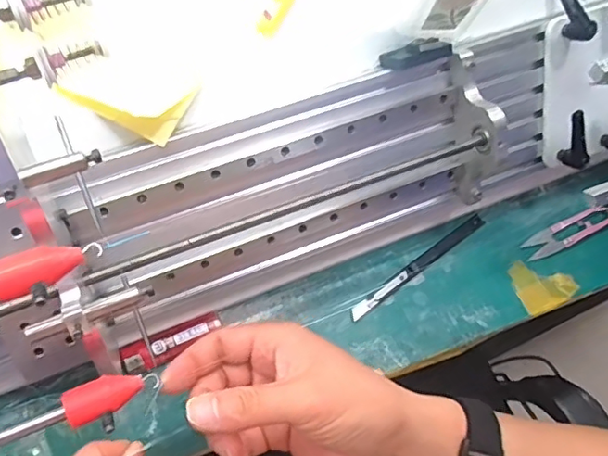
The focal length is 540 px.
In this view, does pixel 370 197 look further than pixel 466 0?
Yes

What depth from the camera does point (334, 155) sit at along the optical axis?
0.374 meters

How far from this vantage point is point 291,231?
0.395 meters

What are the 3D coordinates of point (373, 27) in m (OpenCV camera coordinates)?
(0.049, -0.141, 0.385)

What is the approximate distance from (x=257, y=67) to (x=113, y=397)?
232 millimetres

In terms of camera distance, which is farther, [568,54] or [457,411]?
[568,54]

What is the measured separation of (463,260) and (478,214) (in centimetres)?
4.8

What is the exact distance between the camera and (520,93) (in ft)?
1.481

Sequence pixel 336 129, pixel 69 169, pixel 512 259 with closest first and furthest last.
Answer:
pixel 69 169 → pixel 336 129 → pixel 512 259

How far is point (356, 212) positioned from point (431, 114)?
0.291ft

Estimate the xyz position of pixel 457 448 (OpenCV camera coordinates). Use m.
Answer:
(0.087, 0.126, 0.314)

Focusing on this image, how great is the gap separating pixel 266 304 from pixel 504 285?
0.654ft

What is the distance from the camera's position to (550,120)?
1.462 ft

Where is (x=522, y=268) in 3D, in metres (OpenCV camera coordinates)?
(0.184, 0.034, 0.468)

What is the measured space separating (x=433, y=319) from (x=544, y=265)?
0.365 feet

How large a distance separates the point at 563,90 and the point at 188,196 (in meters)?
0.306

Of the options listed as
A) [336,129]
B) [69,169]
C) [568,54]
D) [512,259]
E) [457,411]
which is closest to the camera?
[69,169]

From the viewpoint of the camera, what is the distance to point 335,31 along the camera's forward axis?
385 millimetres

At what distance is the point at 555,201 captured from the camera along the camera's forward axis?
49.5cm

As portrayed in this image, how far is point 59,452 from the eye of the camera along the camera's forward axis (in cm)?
38.2

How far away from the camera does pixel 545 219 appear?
1.600ft

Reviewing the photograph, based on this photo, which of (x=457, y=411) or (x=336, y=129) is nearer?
(x=457, y=411)

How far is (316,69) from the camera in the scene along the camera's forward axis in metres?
0.391
